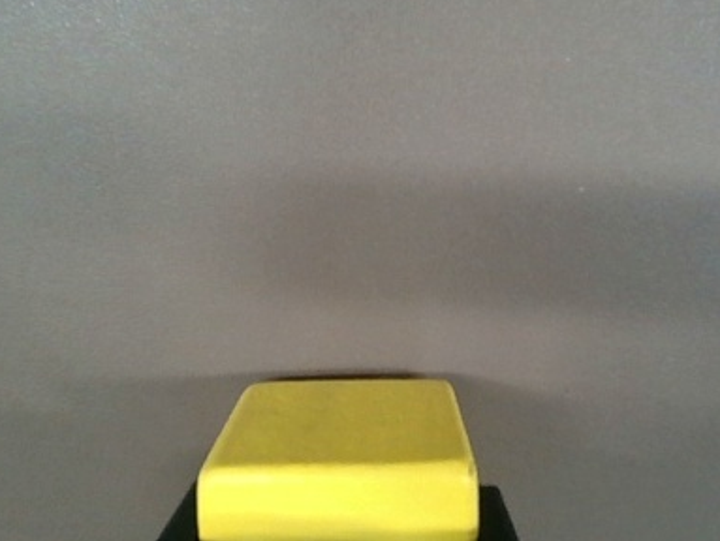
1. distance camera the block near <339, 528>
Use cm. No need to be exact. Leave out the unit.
13
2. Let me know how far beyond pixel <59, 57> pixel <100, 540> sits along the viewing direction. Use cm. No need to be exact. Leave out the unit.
3
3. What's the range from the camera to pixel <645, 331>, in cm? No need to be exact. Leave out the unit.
18
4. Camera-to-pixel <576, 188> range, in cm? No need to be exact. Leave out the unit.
17
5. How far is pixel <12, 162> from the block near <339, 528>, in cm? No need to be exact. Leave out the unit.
11
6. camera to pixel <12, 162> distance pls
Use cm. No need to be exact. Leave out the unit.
17
